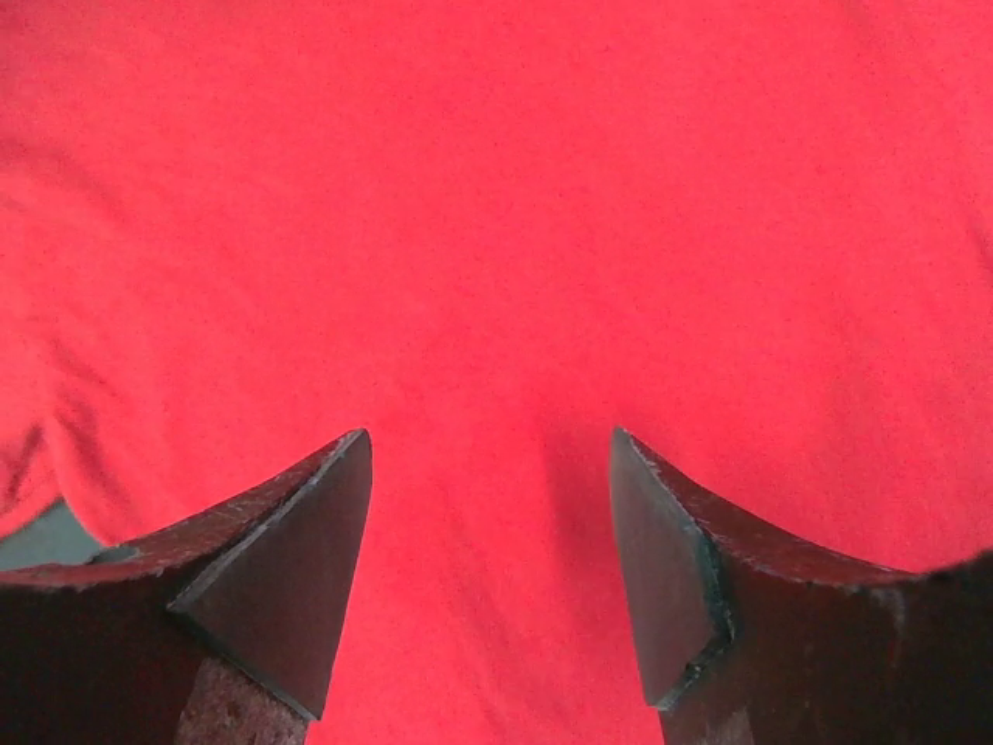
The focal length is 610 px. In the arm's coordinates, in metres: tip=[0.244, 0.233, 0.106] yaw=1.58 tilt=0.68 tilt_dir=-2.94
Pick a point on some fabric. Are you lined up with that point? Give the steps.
Fabric: pixel (487, 233)
Spot straight below the gripper: (534, 368)
Offset right in the image ≈ -0.018 m
Offset up in the image ≈ 0.051 m
Image right, in the arm's axes = (cos(yaw), sin(yaw)) = (cos(1.58), sin(1.58)) = (-0.009, 1.000)
Image up, in the arm's axes = (-sin(yaw), cos(yaw)) = (-1.000, -0.009)
Move = offset right · image right + offset up · image up = -0.018 · (-0.009, 1.000) + 0.051 · (-1.000, -0.009) = (-0.051, -0.018) m
Target = tip + move = (0.244, 0.233) + (-0.051, -0.018) = (0.193, 0.215) m
Length of the move = √((-0.051)² + (-0.018)²) = 0.054 m
Lined up (within 0.02 m)? 0.054 ≥ 0.02, so no
